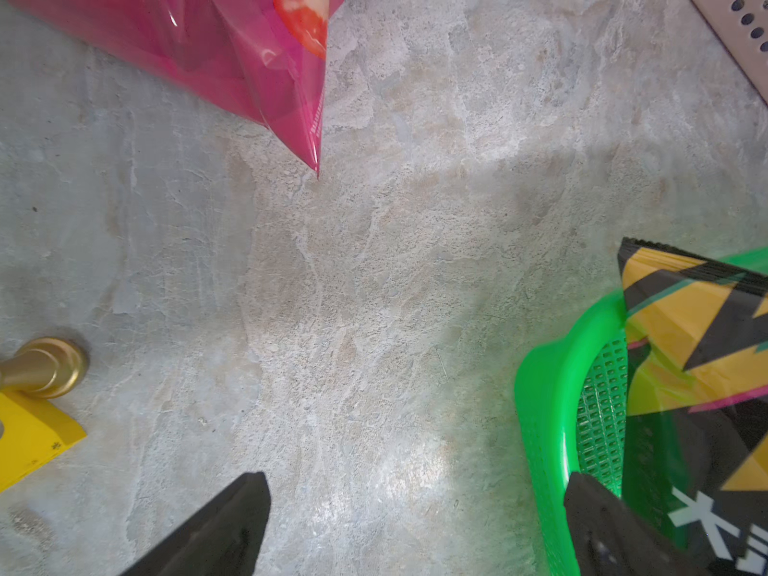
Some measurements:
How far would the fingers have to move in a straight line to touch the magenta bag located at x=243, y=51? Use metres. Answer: Something like 0.164 m.
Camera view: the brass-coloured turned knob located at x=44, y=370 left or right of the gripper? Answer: Left for the brass-coloured turned knob located at x=44, y=370.
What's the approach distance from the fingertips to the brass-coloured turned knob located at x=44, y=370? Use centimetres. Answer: 6.7 cm in the pointing direction.
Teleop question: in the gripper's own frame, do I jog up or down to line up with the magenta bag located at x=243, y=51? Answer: You'd move up.
